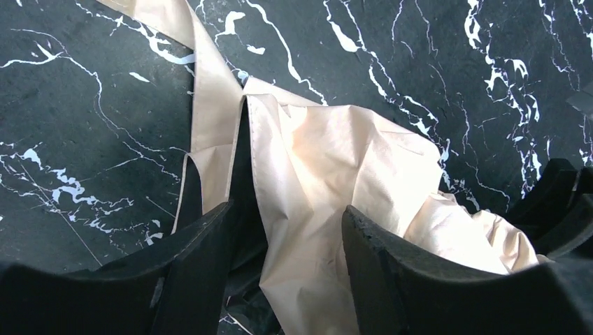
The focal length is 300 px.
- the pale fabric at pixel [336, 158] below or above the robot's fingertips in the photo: above
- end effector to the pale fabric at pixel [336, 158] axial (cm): 2
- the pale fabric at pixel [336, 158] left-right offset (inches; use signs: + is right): 1
